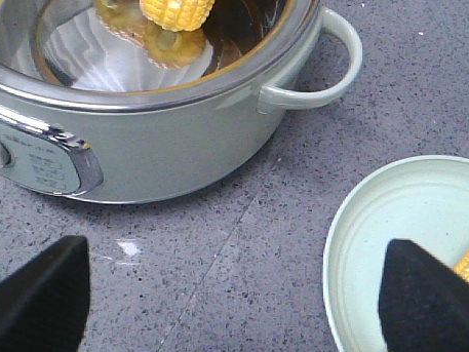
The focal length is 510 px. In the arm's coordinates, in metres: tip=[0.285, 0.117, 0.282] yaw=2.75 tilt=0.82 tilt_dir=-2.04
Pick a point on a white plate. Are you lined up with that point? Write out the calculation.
White plate: at (435, 200)
Going straight down, the gripper lands at: (202, 349)
Offset right in the image ≈ 0.166 m
Offset up in the image ≈ 0.105 m
Image right, in the arm's axes = (cos(yaw), sin(yaw)) = (cos(2.75), sin(2.75)) = (-0.924, 0.382)
Image up, in the arm's axes = (-sin(yaw), cos(yaw)) = (-0.382, -0.924)
Move = offset right × image right + offset up × image up = 0.166 × (-0.924, 0.382) + 0.105 × (-0.382, -0.924) = (-0.193, -0.034) m
Target = tip + move = (0.285, 0.117) + (-0.193, -0.034) = (0.092, 0.083) m
Length of the move = √((-0.193)² + (-0.034)²) = 0.196 m
Lined up (within 0.02 m)? 0.196 ≥ 0.02, so no
